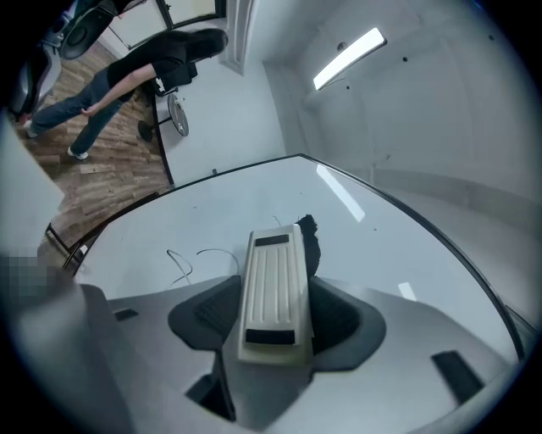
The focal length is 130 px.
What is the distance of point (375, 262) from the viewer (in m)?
0.11

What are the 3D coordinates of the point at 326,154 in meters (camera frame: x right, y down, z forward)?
(1.105, -1.303, 2.430)

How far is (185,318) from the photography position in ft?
0.13

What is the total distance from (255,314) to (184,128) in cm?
266.8

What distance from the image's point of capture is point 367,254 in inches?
4.76

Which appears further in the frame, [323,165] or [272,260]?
[323,165]

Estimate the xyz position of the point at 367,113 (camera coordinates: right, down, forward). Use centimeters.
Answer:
(132.9, -146.4, 126.7)

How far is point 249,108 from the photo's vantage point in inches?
79.33

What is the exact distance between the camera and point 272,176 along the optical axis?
1.046 ft

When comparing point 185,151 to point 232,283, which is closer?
point 232,283

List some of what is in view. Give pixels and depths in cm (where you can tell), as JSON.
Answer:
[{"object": "eraser", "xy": [273, 288], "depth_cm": 8.6}, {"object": "person", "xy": [126, 81]}, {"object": "whiteboard", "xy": [398, 247]}]

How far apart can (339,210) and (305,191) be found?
77mm

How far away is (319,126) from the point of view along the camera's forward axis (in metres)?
2.27

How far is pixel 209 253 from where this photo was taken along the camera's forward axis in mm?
155

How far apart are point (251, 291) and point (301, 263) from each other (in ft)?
0.14

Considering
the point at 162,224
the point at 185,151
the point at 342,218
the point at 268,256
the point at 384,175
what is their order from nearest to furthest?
the point at 268,256 → the point at 342,218 → the point at 162,224 → the point at 384,175 → the point at 185,151

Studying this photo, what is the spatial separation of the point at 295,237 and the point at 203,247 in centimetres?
13.3

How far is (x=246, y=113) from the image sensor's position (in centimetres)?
204.0
